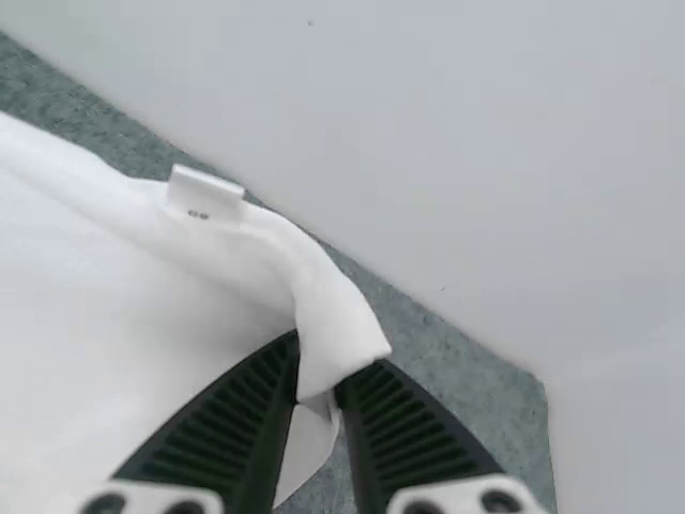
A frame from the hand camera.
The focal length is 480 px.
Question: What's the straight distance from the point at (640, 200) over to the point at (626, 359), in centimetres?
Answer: Roughly 19.7 cm.

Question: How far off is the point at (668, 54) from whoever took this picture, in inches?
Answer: Estimated at 10.1 in.

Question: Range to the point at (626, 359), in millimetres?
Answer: Somewhere near 462 mm.

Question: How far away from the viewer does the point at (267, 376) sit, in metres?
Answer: I'd say 0.111 m.

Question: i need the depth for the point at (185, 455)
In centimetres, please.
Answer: Depth: 8.3 cm.

